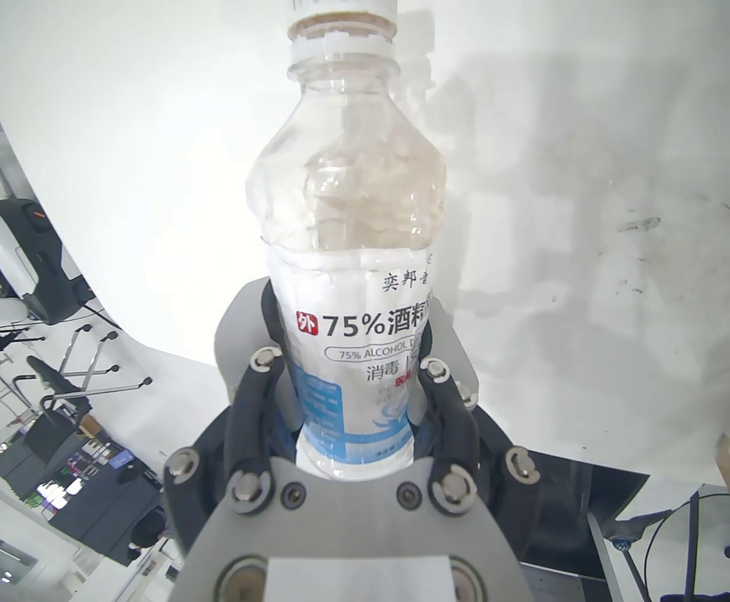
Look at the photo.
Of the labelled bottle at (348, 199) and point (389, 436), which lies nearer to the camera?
That's the labelled bottle at (348, 199).
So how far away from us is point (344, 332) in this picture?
8 centimetres.
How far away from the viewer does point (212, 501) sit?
It's 6 centimetres away.
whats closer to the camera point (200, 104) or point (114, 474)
Point (200, 104) is the nearer one.
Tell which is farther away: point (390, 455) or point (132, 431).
That would be point (132, 431).
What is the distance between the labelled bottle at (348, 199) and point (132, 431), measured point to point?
My estimate is 435 centimetres.
